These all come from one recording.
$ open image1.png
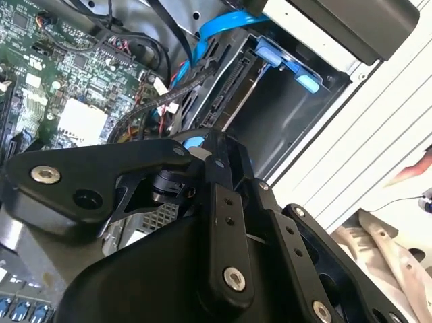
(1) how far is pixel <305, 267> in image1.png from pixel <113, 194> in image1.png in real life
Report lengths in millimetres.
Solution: 60 millimetres
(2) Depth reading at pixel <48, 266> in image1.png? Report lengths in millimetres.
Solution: 64 millimetres
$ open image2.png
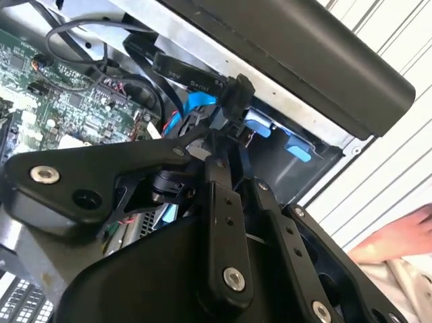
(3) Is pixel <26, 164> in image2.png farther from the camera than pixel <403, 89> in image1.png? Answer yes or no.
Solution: No
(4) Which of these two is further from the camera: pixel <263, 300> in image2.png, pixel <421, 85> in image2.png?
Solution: Pixel <421, 85> in image2.png
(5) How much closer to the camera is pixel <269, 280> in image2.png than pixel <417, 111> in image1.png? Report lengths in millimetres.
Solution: 285 millimetres
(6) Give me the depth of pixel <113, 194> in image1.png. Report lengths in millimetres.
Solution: 76 millimetres
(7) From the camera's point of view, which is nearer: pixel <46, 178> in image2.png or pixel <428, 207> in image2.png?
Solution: Pixel <46, 178> in image2.png
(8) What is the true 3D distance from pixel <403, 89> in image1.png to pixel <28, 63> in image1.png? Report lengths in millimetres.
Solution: 446 millimetres
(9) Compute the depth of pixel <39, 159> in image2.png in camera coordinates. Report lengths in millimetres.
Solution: 73 millimetres
